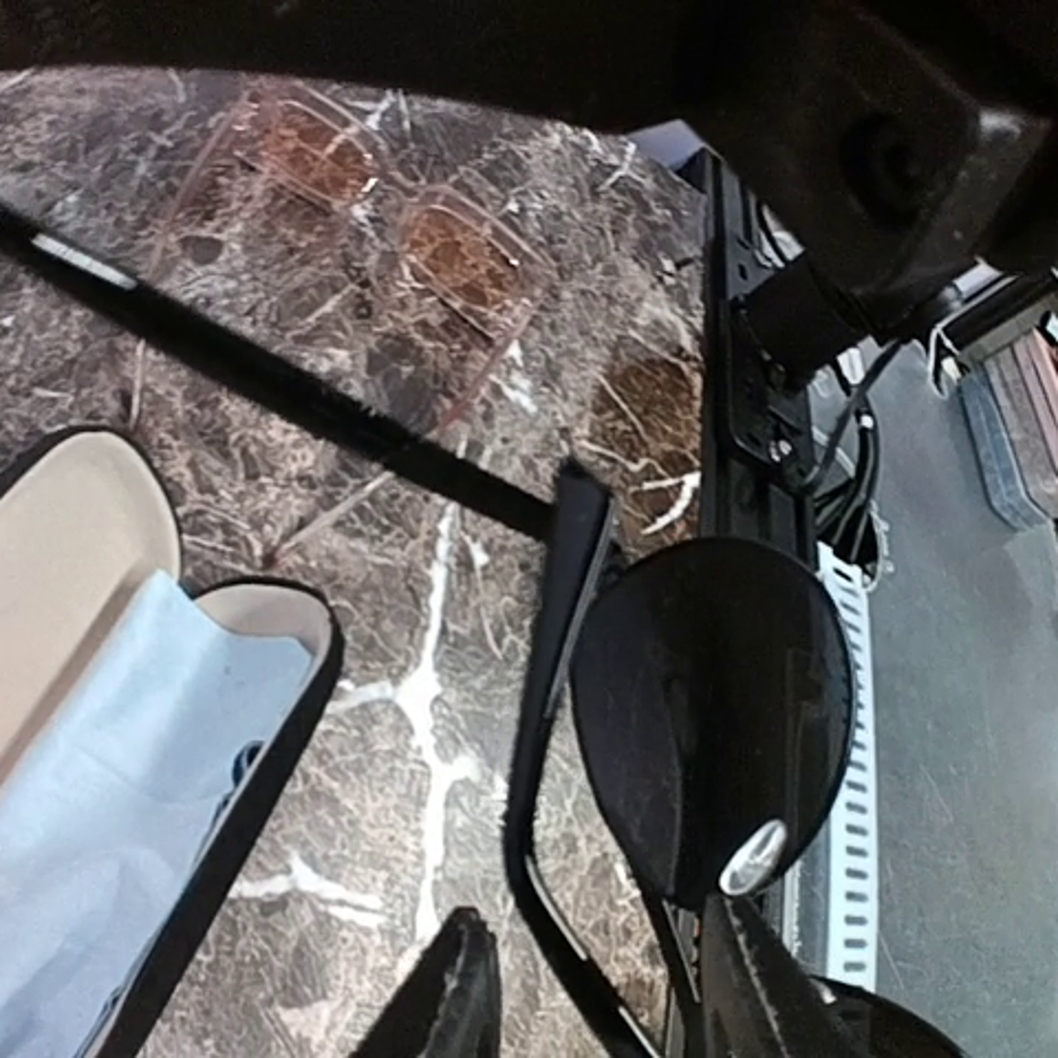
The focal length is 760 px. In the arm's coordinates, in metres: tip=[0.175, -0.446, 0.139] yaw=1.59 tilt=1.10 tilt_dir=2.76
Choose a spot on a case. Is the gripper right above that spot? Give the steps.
Case: at (23, 585)
Going straight down, the gripper lands at: (325, 925)
Error right in the picture ≈ -0.096 m
Error up in the picture ≈ 0.062 m
Picture right, in the arm's axes = (cos(yaw), sin(yaw)) = (cos(1.59), sin(1.59)) = (-0.019, 1.000)
Picture up, in the arm's axes = (-sin(yaw), cos(yaw)) = (-1.000, -0.019)
Move = error right · picture right + error up · picture up = -0.096 · (-0.019, 1.000) + 0.062 · (-1.000, -0.019) = (-0.060, -0.097) m
New position = tip + move = (0.175, -0.446) + (-0.060, -0.097) = (0.115, -0.543) m
Distance to move = √((-0.060)² + (-0.097)²) = 0.114 m
Lined up (within 0.02 m)? 0.114 ≥ 0.02, so no
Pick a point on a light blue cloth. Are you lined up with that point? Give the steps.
Light blue cloth: at (42, 915)
Going straight down, the gripper lands at: (325, 925)
Error right in the picture ≈ -0.075 m
Error up in the picture ≈ -0.010 m
Picture right, in the arm's axes = (cos(yaw), sin(yaw)) = (cos(1.59), sin(1.59)) = (-0.019, 1.000)
Picture up, in the arm's axes = (-sin(yaw), cos(yaw)) = (-1.000, -0.019)
Move = error right · picture right + error up · picture up = -0.075 · (-0.019, 1.000) + (-0.010) · (-1.000, -0.019) = (0.011, -0.075) m
New position = tip + move = (0.175, -0.446) + (0.011, -0.075) = (0.186, -0.521) m
Distance to move = √(0.011² + (-0.075)²) = 0.076 m
Lined up (within 0.02 m)? 0.076 ≥ 0.02, so no
